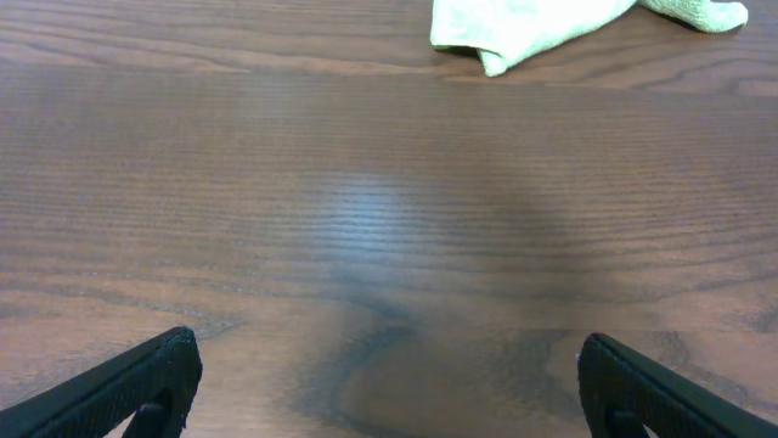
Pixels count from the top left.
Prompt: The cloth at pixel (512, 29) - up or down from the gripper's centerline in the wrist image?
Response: up

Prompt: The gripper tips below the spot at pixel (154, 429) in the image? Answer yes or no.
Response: no

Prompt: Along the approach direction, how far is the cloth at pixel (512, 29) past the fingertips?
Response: ~0.245 meters

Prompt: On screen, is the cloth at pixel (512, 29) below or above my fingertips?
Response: above

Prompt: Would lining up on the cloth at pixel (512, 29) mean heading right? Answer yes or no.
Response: yes

